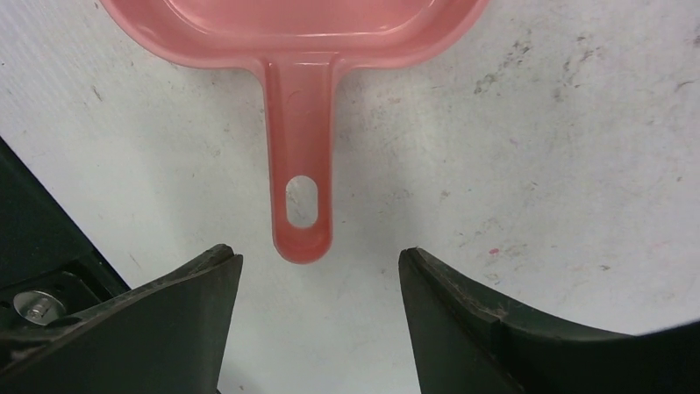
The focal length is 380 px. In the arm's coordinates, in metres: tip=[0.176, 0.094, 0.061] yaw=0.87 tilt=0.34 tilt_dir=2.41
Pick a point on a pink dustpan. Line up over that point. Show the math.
Pink dustpan: at (296, 39)
Going straight down, the gripper lands at: (317, 228)
Error right in the image ≈ -0.009 m
Error up in the image ≈ 0.071 m
Image right, in the arm's axes = (cos(yaw), sin(yaw)) = (cos(0.87), sin(0.87)) = (0.645, 0.764)
Image up, in the arm's axes = (-sin(yaw), cos(yaw)) = (-0.764, 0.645)
Move = error right × image right + error up × image up = -0.009 × (0.645, 0.764) + 0.071 × (-0.764, 0.645) = (-0.060, 0.039) m
Target = tip + move = (0.176, 0.094) + (-0.060, 0.039) = (0.116, 0.133) m
Distance to move = √((-0.060)² + 0.039²) = 0.072 m
Lined up already (within 0.02 m)? 0.072 ≥ 0.02, so no
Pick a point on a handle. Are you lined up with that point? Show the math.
Handle: at (298, 81)
Going straight down, the gripper lands at: (317, 228)
Error right in the image ≈ -0.006 m
Error up in the image ≈ 0.062 m
Image right, in the arm's axes = (cos(yaw), sin(yaw)) = (cos(0.87), sin(0.87)) = (0.645, 0.764)
Image up, in the arm's axes = (-sin(yaw), cos(yaw)) = (-0.764, 0.645)
Move = error right × image right + error up × image up = -0.006 × (0.645, 0.764) + 0.062 × (-0.764, 0.645) = (-0.051, 0.035) m
Target = tip + move = (0.176, 0.094) + (-0.051, 0.035) = (0.125, 0.129) m
Distance to move = √((-0.051)² + 0.035²) = 0.062 m
Lined up (within 0.02 m)? 0.062 ≥ 0.02, so no
